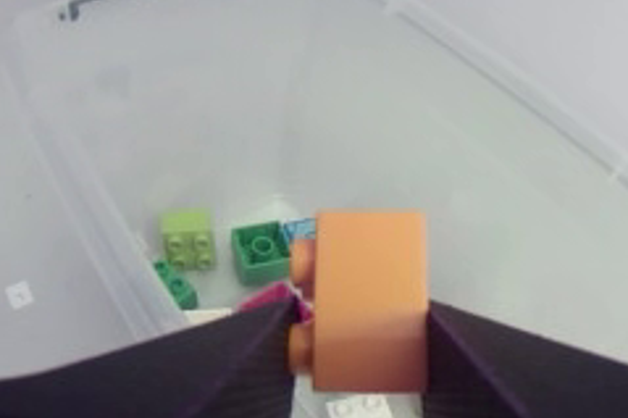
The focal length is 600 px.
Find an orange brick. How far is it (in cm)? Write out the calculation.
Pixel: (369, 293)
Opposite edges: (358, 211), (358, 393)
Span in the image = 393 - 211 = 182 px
True span: about 3.1 cm
Distance = focal length * true span / span in the image = 600 * 3.1 / 182 = 10.2 cm
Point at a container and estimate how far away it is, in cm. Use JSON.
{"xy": [603, 166], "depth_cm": 23.4}
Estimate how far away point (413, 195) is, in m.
0.319
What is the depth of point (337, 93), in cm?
34.3
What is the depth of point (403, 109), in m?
0.309
